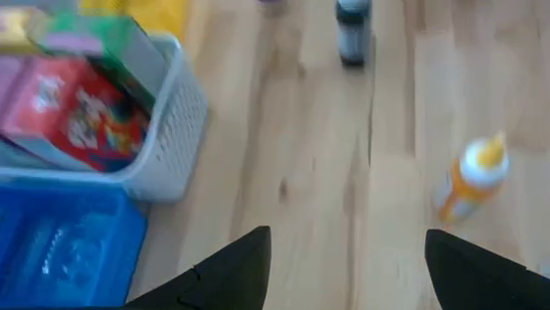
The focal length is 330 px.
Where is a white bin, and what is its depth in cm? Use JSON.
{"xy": [154, 179], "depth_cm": 27.9}
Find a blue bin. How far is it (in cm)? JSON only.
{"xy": [69, 226], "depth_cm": 33.2}
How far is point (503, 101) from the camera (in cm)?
32.9
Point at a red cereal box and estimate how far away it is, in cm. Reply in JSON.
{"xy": [73, 121], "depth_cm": 24.5}
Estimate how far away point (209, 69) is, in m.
0.393
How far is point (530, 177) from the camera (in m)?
0.297
